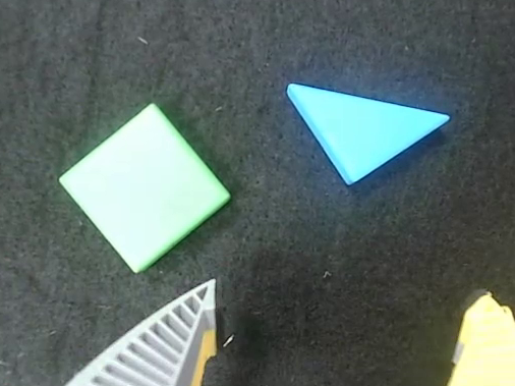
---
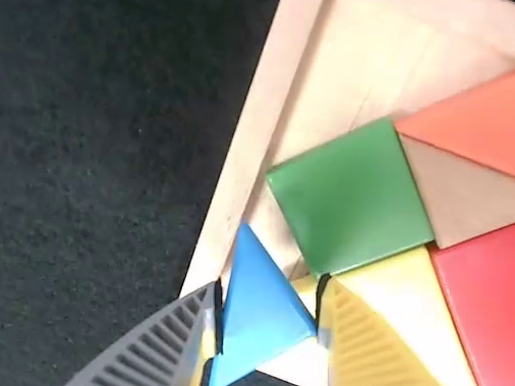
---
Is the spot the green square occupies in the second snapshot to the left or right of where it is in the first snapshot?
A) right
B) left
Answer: A
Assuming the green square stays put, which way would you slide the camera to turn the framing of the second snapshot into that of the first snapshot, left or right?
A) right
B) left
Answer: A
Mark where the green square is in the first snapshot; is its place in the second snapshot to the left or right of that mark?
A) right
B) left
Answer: A
